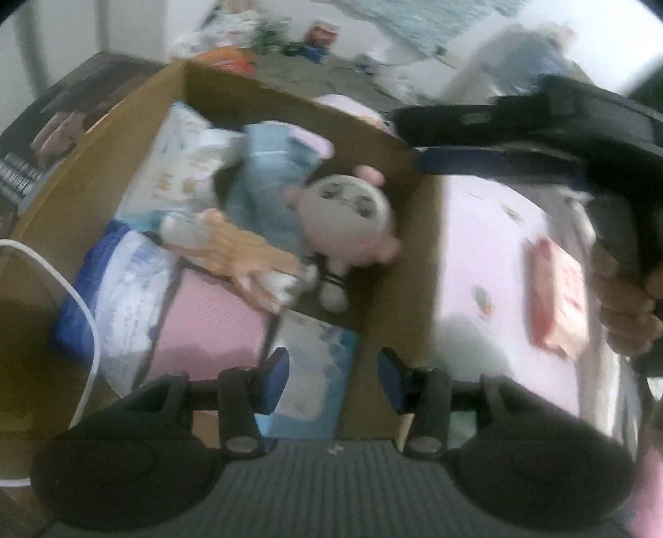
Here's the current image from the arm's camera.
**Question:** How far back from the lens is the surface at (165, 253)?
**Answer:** Roughly 21.1 cm from the viewpoint.

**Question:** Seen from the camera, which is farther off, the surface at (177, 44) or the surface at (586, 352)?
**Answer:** Probably the surface at (177, 44).

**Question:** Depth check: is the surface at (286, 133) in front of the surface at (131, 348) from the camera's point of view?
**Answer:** no

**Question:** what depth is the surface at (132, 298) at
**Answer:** 18.6 cm, roughly.

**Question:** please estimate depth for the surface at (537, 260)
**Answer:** Estimated at 45.5 cm.

